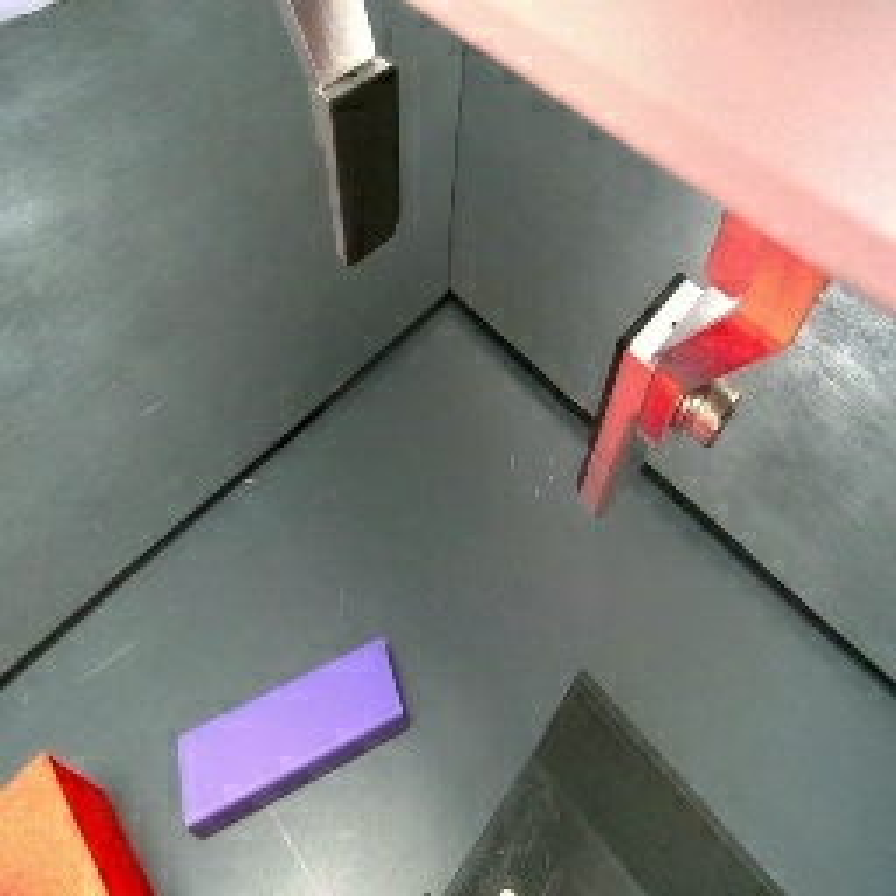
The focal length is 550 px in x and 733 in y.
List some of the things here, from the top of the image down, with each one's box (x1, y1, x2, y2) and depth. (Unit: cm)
purple rectangular block: [178, 637, 406, 836]; 24.7 cm
black plastic tray: [448, 672, 780, 896]; 24.5 cm

